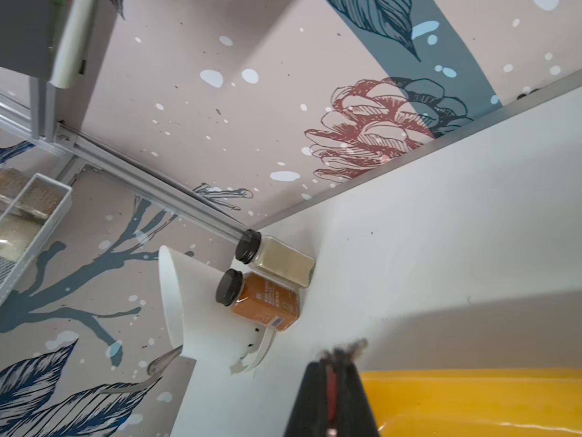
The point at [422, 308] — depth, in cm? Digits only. 29.1
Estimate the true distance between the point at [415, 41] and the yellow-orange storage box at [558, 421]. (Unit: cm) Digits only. 32.2
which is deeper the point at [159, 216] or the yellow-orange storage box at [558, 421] point at [159, 216]
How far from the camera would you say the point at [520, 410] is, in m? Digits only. 0.188
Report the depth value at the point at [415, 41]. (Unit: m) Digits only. 0.317
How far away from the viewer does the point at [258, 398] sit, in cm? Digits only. 43.9
